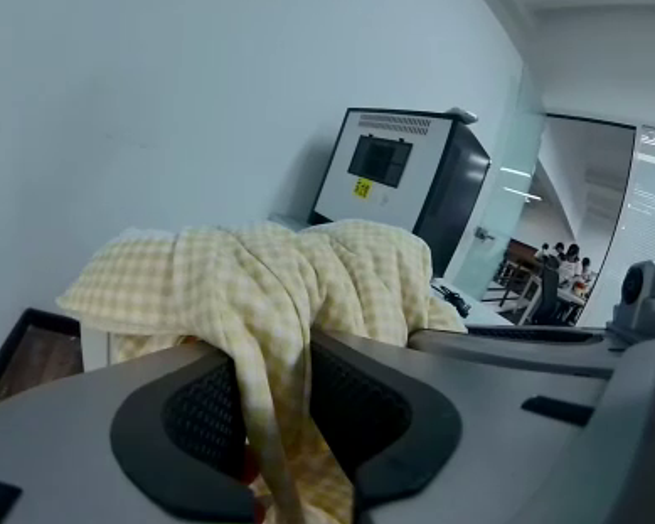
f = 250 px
Estimate depth: pixel <489, 56>. (in inches) Leave out the unit.
=> 49.3
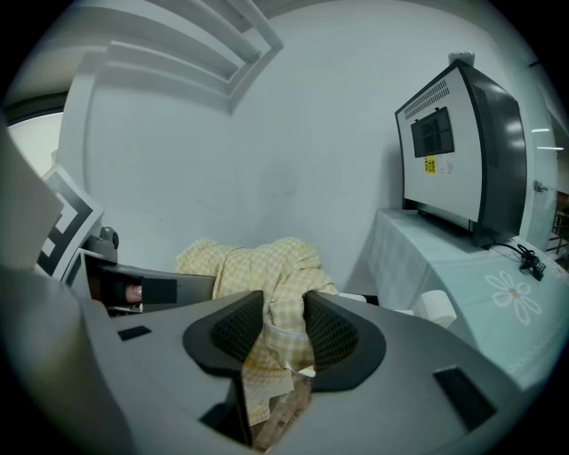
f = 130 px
Estimate depth: pixel <403, 194>. (in inches) Leave out the unit.
=> 19.4
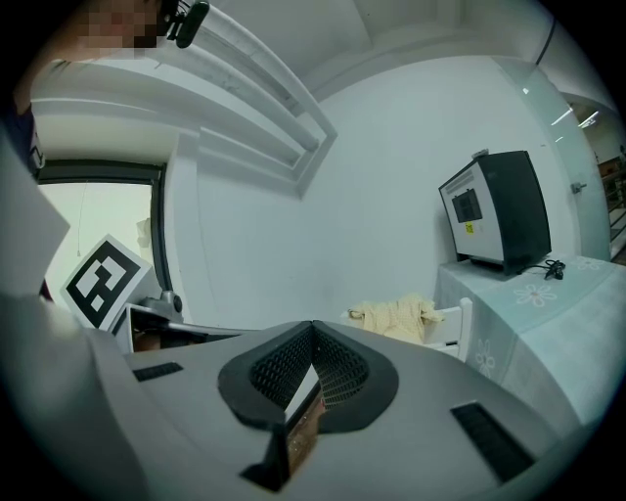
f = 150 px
Estimate depth: pixel <417, 198>. (in inches) Leave out the unit.
=> 34.1
